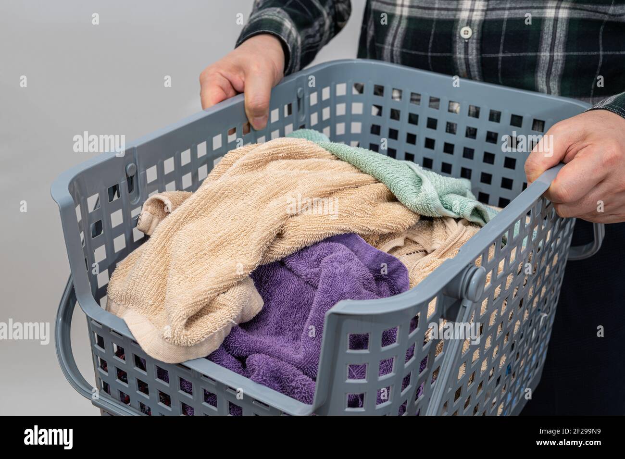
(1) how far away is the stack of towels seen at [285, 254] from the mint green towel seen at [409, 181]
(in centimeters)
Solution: Roughly 19 centimeters.
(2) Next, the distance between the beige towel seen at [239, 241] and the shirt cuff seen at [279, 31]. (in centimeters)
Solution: Roughly 39 centimeters.
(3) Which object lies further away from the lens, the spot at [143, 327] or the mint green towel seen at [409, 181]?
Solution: The mint green towel seen at [409, 181].
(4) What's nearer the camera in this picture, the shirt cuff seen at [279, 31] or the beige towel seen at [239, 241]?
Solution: The beige towel.
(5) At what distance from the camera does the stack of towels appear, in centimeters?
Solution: Roughly 103 centimeters.
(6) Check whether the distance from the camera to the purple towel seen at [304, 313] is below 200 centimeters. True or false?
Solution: True.
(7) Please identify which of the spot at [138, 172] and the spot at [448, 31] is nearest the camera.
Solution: The spot at [138, 172].
